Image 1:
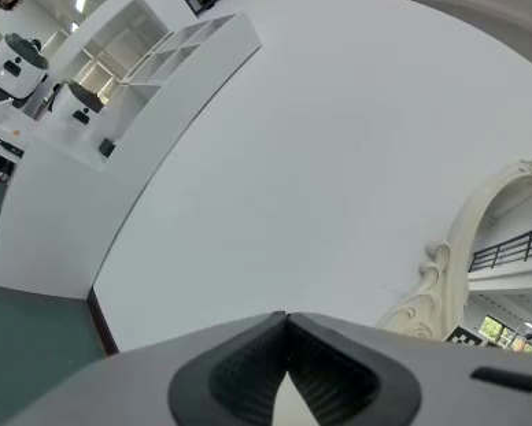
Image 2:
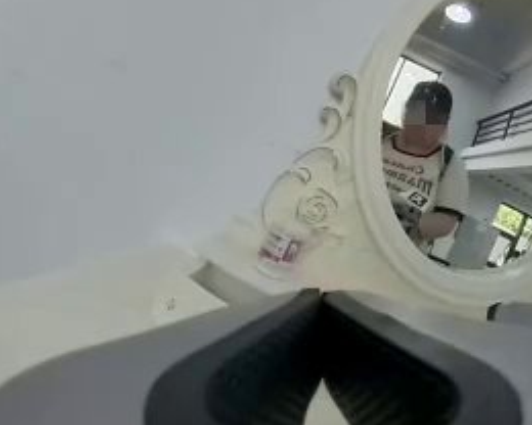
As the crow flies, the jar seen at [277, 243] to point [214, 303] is eleven centimetres.
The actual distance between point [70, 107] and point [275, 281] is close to sixty centimetres.
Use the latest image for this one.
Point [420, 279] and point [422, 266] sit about two centimetres from each other.
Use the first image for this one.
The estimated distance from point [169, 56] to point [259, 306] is one hundred sixty-one centimetres.
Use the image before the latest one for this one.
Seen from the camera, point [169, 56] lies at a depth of one hundred seventeen centimetres.
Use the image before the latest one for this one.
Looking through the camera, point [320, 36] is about ninety-five centimetres away.
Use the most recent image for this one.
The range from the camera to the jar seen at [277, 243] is forty-one centimetres.
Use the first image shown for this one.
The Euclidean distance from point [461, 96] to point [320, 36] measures eighty-four centimetres.
